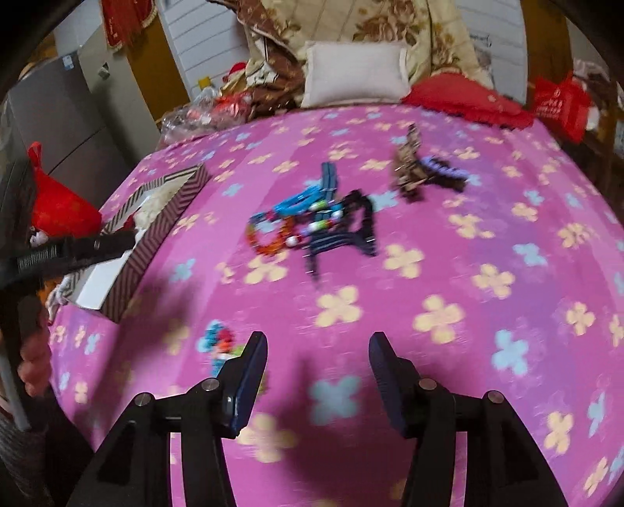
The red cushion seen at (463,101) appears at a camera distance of 421 millimetres.
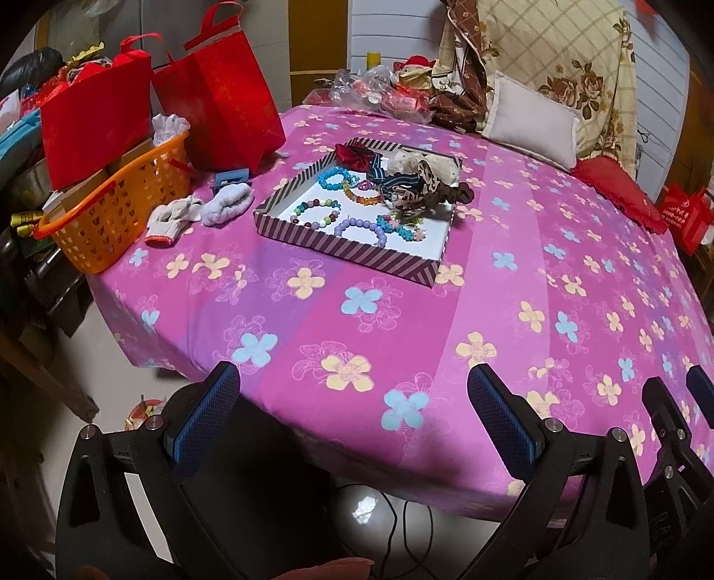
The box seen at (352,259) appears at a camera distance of 298 millimetres.
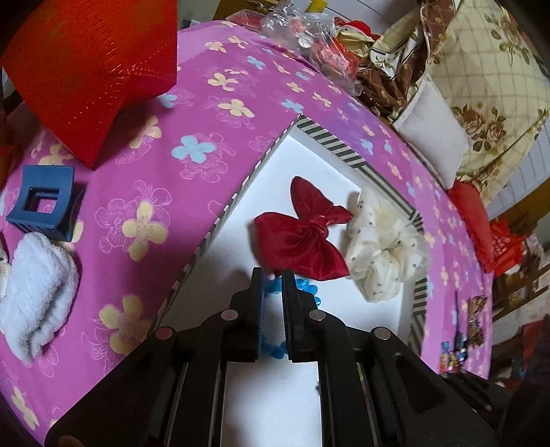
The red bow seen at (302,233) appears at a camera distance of 162 millimetres.
